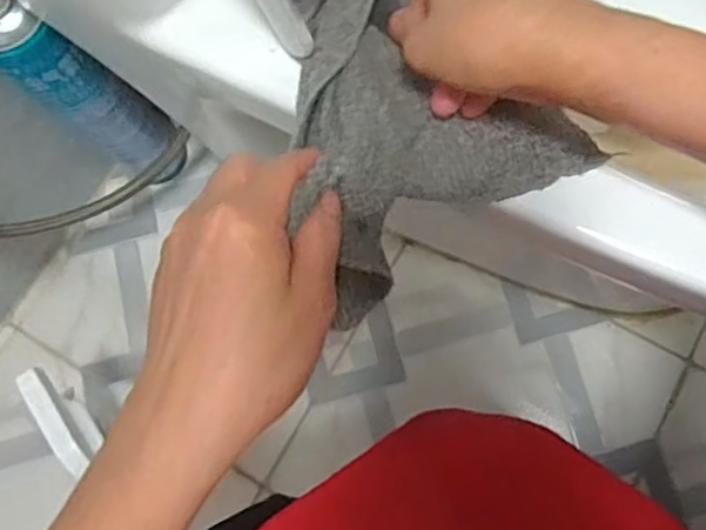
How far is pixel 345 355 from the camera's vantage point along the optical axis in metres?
0.729

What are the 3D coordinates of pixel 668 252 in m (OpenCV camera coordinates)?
(0.162, -0.007, 0.352)

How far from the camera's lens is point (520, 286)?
717 millimetres

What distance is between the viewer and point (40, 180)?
70.6 centimetres

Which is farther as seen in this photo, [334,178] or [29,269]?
[29,269]

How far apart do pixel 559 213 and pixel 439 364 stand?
37.5 centimetres

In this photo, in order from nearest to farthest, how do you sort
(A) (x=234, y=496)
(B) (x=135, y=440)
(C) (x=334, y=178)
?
(B) (x=135, y=440) < (C) (x=334, y=178) < (A) (x=234, y=496)

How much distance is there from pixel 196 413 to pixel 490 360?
0.484 metres

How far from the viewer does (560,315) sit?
0.705 meters

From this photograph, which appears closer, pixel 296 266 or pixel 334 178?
pixel 296 266

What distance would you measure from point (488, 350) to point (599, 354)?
0.355 ft

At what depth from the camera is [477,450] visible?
0.435 meters

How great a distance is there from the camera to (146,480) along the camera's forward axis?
0.873ft

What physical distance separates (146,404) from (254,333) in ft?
0.150

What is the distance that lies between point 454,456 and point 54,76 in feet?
1.284

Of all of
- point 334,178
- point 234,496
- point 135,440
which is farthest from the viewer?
point 234,496

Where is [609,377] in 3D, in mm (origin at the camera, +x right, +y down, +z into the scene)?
(251, 108, 686)

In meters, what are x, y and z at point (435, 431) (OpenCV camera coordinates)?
(0.050, 0.095, 0.423)

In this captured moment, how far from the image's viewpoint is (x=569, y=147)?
1.132ft

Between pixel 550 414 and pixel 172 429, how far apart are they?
501mm

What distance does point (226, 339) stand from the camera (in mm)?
267

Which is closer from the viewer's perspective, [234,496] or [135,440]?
[135,440]

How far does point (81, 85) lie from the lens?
0.570m
